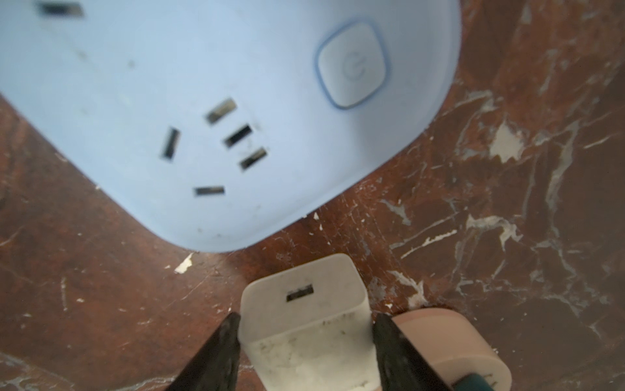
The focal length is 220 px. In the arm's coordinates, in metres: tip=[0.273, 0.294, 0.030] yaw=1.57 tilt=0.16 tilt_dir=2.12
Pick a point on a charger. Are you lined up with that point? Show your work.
Charger: at (304, 322)
Spot straight below the gripper: (301, 323)
Offset right in the image ~ 0.001 m
Offset up in the image ~ 0.010 m
Image right, in the arm's axes = (cos(yaw), sin(yaw)) = (cos(1.57), sin(1.57)) = (0.001, 1.000)
Image up, in the arm's axes = (-sin(yaw), cos(yaw)) = (-1.000, 0.001)
Move = offset right * image right + offset up * image up = 0.001 * (0.001, 1.000) + 0.010 * (-1.000, 0.001) = (-0.010, 0.001) m
Target = tip + move = (0.273, 0.294) + (-0.010, 0.001) = (0.263, 0.295) m
Distance to move = sqrt((-0.010)**2 + 0.001**2) = 0.010 m
Lined up (within 0.02 m)? 0.010 < 0.02, so yes
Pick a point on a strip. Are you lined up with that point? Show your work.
Strip: at (237, 101)
Spot straight below the gripper: (301, 323)
Offset right in the image ~ -0.016 m
Offset up in the image ~ 0.083 m
Image right, in the arm's axes = (cos(yaw), sin(yaw)) = (cos(1.57), sin(1.57)) = (0.001, 1.000)
Image up, in the arm's axes = (-sin(yaw), cos(yaw)) = (-1.000, 0.001)
Move = offset right * image right + offset up * image up = -0.016 * (0.001, 1.000) + 0.083 * (-1.000, 0.001) = (-0.083, -0.016) m
Target = tip + move = (0.273, 0.294) + (-0.083, -0.016) = (0.190, 0.278) m
Distance to move = sqrt((-0.083)**2 + (-0.016)**2) = 0.085 m
Lined up (within 0.02 m)? 0.085 >= 0.02, so no
